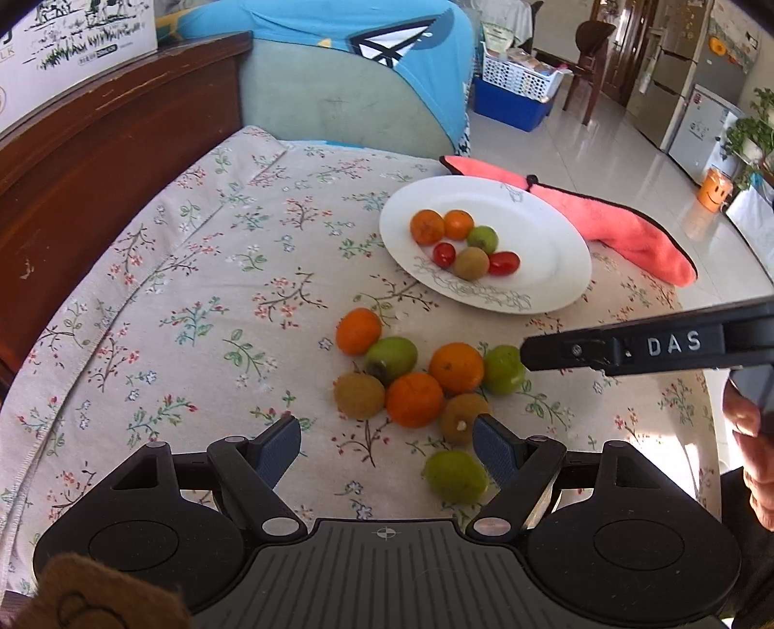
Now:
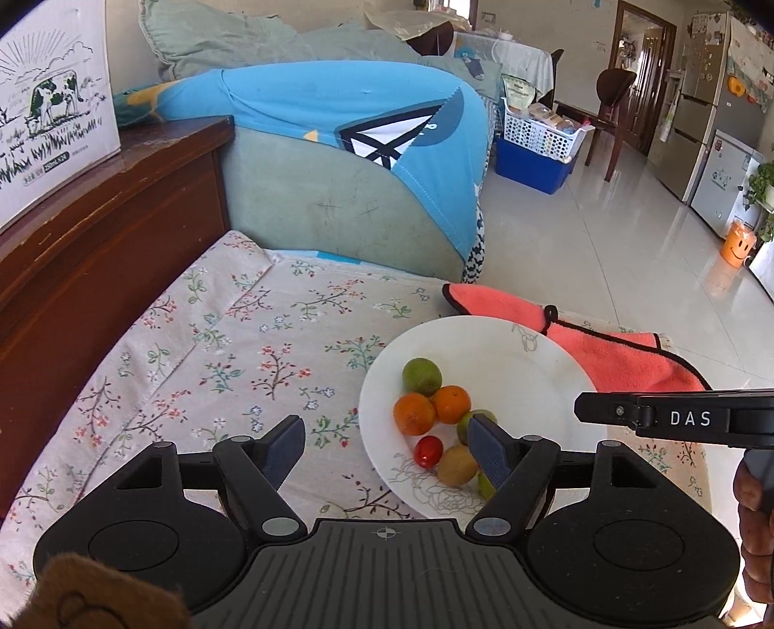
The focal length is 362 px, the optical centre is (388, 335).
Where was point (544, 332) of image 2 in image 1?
[528, 190]
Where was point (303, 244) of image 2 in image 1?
[311, 136]
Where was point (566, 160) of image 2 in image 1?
[543, 100]
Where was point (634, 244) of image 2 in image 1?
[610, 179]
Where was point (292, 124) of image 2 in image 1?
[308, 34]
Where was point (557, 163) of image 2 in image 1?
[534, 103]
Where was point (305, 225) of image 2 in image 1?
[315, 120]
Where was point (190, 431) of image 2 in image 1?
[224, 260]
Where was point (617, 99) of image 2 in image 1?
[595, 49]
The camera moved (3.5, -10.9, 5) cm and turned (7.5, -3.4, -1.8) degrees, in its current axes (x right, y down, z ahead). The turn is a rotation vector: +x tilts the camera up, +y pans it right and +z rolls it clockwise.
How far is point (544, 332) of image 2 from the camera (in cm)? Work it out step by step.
Match in image 1: (528, 190)
Lens distortion: too large to triangulate
Depth ~ 33.2 cm
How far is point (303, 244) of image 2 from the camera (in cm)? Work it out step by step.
Match in image 1: (311, 136)
Lens distortion: too large to triangulate
Depth ~ 44.9 cm
